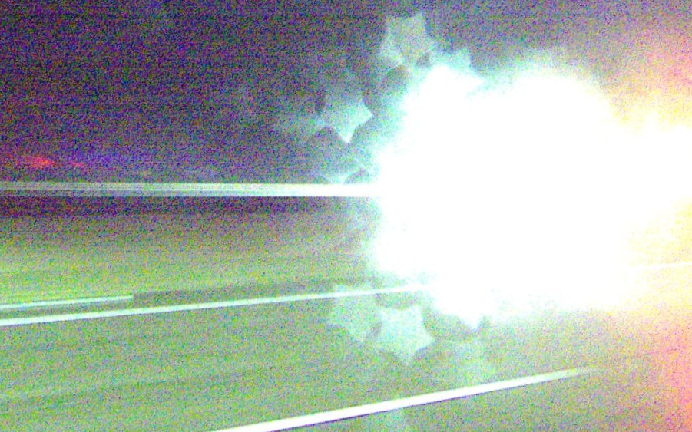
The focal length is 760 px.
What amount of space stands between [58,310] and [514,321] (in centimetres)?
468

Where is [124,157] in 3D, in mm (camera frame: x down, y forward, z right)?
(-2812, 37179, -11161)

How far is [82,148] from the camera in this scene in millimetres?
36893

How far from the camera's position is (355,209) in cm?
1140

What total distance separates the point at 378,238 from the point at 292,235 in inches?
59.1

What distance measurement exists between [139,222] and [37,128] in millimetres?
30759

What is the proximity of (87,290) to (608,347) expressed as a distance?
229 inches

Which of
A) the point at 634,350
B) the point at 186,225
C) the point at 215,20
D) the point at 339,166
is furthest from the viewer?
the point at 339,166

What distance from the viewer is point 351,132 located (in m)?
51.8

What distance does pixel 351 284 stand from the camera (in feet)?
32.4

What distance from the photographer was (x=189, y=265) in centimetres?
976

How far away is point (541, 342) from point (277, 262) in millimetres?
4537

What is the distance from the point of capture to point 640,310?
866cm

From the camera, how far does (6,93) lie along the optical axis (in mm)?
38102

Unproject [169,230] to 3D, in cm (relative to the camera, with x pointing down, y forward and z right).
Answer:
(18, 967, -230)

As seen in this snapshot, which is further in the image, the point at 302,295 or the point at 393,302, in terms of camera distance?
the point at 302,295

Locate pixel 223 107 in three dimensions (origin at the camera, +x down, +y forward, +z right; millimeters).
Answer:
(-6137, 43712, -7263)

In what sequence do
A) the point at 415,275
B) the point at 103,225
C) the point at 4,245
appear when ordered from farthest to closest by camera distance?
the point at 415,275 > the point at 103,225 > the point at 4,245

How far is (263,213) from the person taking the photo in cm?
1049

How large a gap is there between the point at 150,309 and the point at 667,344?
516 centimetres

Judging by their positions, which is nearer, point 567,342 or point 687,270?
point 567,342

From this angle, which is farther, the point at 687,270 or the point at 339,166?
the point at 339,166

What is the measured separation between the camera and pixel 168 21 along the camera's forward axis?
144 feet
